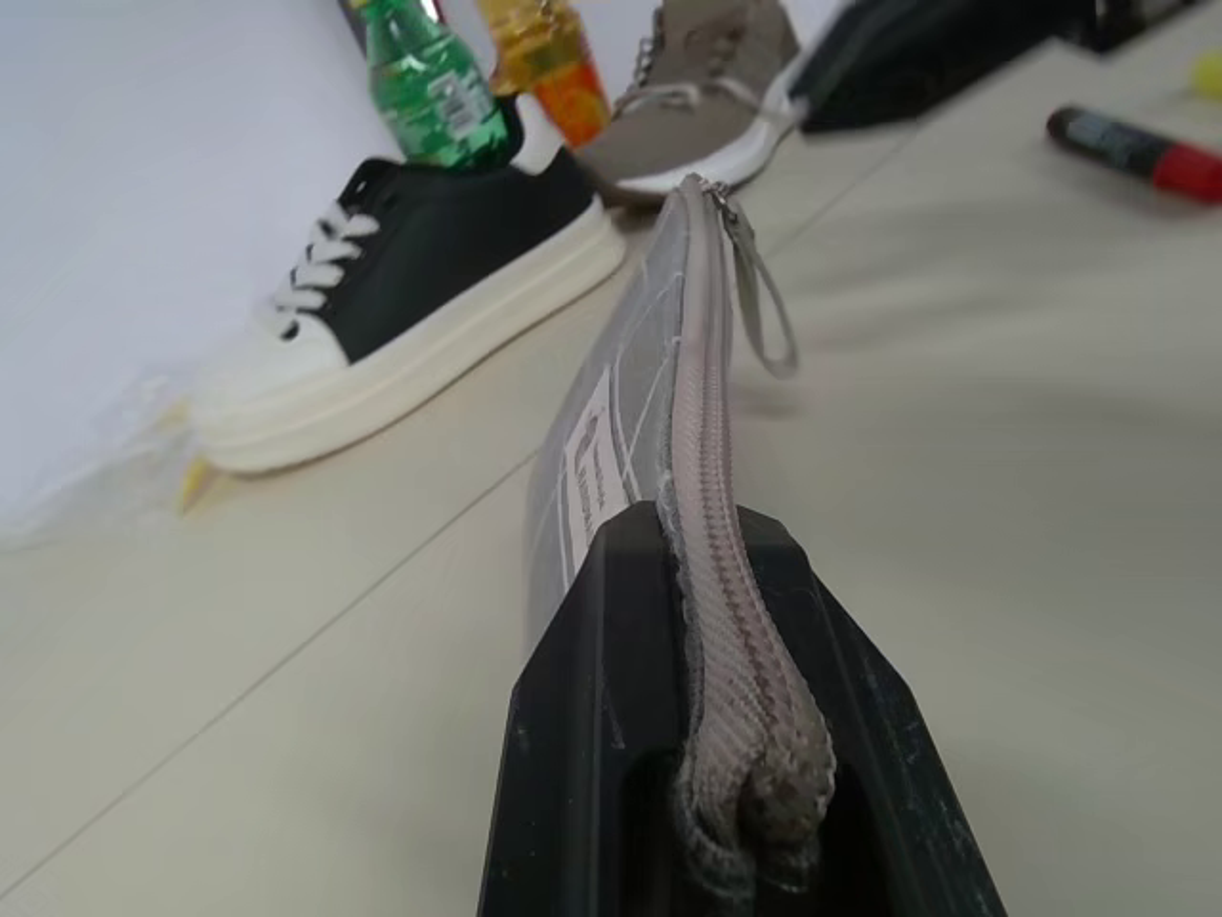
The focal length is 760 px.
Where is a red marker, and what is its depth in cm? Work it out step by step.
Position in the image: (1140, 153)
Edges: (1129, 175), (1145, 130)
Size in pixels = √((1145 − 1129)² + (175 − 130)²) = 48 px
True size ≈ 1.9 cm
Distance from the camera = focal length × true size / size in pixels = 760 × 1.9 / 48 = 30.1 cm
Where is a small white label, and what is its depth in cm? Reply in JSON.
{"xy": [596, 469], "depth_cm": 13.7}
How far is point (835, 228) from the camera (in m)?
0.392
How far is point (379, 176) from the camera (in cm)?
41.6
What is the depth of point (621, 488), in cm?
12.2
